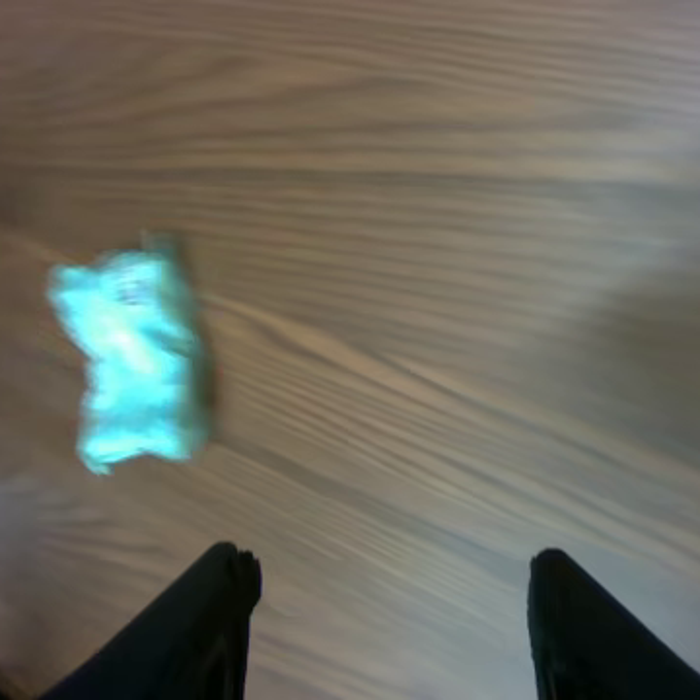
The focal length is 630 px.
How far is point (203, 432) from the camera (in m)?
0.348
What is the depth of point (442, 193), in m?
0.269
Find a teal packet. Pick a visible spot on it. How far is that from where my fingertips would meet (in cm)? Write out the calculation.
Where the fingertips would meet: pixel (403, 579), depth: about 9.5 cm
Teal packet: pixel (123, 300), depth: about 32.2 cm
Ahead = object depth - fingertip depth = 32.2 - 9.5 = 22.7 cm
Right of the fingertips: about -14.4 cm
Down from the fingertips: about -5.9 cm
Total distance = sqrt(ahead^2 + right^2 + down^2) = sqrt(22.7^2 + (-14.4)^2 + (-5.9)^2) = 27.5 cm
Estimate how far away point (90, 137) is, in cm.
35.0
